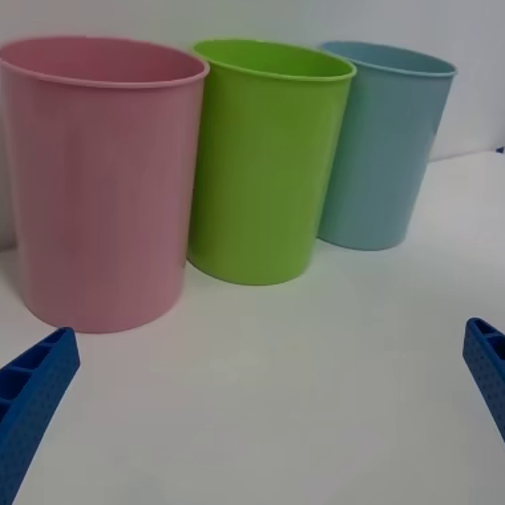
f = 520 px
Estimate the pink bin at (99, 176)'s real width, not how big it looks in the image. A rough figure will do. 144 millimetres
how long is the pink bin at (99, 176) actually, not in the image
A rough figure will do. 266 millimetres
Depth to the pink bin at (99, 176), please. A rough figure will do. 381 millimetres
